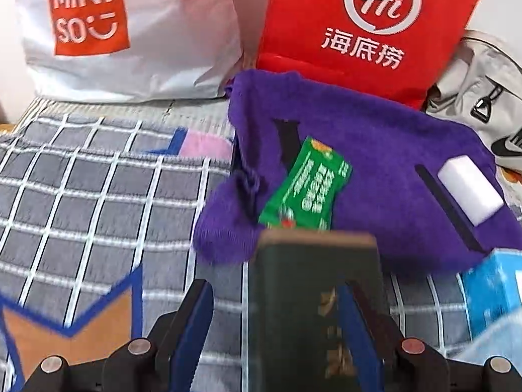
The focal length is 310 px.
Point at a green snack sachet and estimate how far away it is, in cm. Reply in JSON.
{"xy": [309, 187], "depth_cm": 26.6}
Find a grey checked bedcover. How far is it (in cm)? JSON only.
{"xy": [69, 211], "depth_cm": 21.3}
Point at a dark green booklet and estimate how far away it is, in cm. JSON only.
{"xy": [315, 337], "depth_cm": 14.7}
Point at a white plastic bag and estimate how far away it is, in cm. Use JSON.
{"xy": [129, 0], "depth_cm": 17.8}
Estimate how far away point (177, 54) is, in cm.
24.8
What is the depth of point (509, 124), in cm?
34.8
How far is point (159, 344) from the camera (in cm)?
7.7
